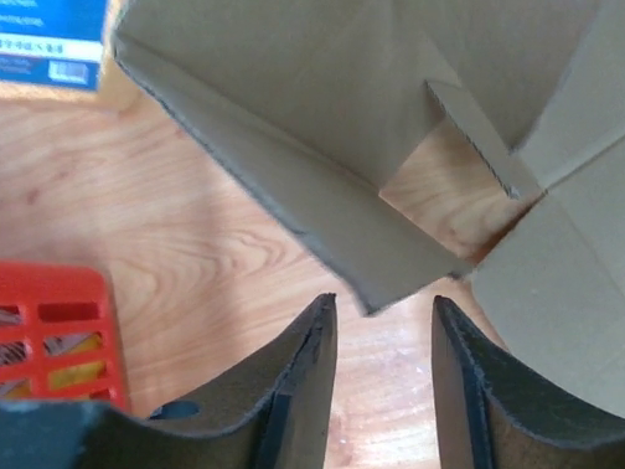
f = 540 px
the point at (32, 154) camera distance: 32 centimetres
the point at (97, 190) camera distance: 31 centimetres
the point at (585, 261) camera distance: 23 centimetres
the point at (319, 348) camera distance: 11 centimetres
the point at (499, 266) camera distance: 24 centimetres
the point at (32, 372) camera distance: 23 centimetres
